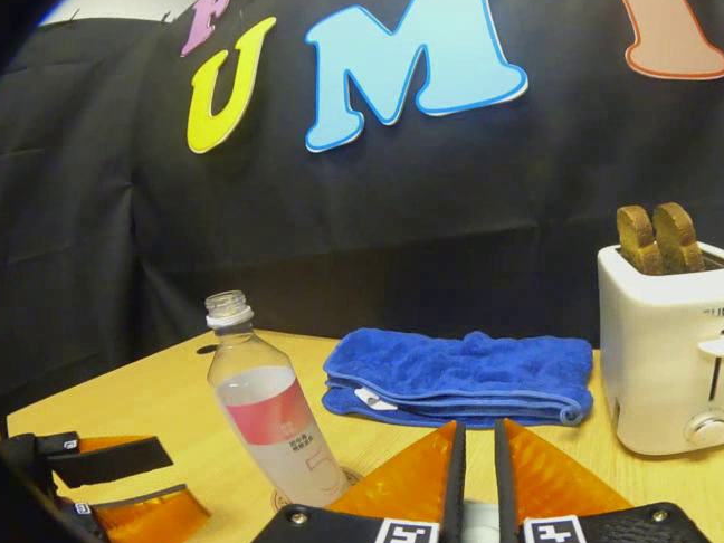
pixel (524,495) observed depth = 69 mm
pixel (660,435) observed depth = 163 mm
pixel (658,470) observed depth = 161 mm
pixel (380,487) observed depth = 83 mm
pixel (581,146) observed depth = 337 mm
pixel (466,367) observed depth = 383 mm
